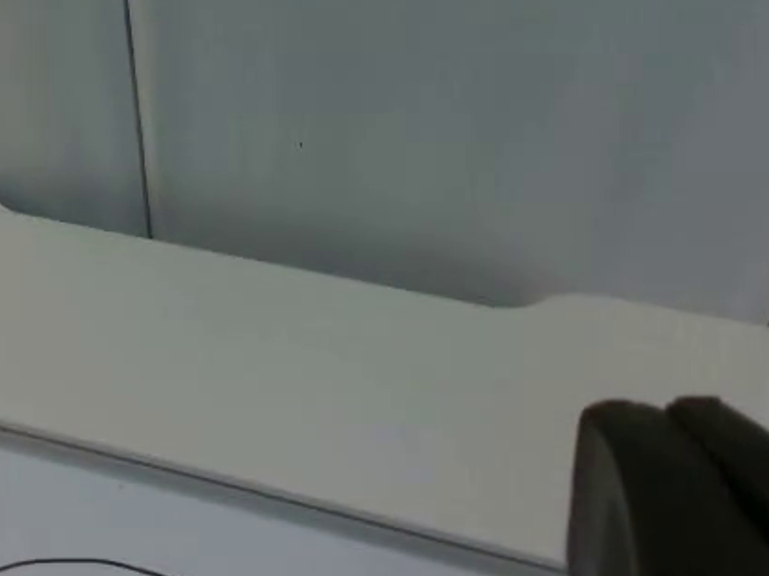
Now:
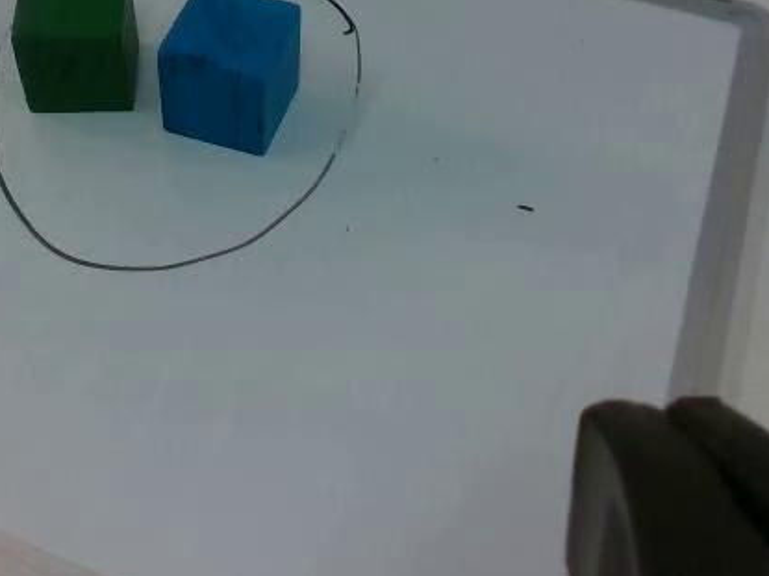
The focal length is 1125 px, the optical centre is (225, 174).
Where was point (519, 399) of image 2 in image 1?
out of view
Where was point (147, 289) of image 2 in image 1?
out of view
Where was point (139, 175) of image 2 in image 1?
out of view
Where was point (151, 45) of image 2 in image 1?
out of view
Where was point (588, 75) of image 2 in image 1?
out of view
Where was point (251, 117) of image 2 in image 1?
out of view
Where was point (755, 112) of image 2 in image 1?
out of view
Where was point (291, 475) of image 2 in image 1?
out of view
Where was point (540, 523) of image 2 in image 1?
out of view
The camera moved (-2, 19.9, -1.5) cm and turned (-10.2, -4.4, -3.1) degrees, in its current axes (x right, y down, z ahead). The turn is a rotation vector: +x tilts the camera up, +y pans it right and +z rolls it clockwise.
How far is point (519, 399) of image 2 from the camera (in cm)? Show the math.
Same point in image 1: out of view, so can't triangulate
Estimated depth ≈ 42.2 cm
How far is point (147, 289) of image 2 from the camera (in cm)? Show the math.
Same point in image 1: out of view, so can't triangulate
Estimated depth ≈ 45.9 cm
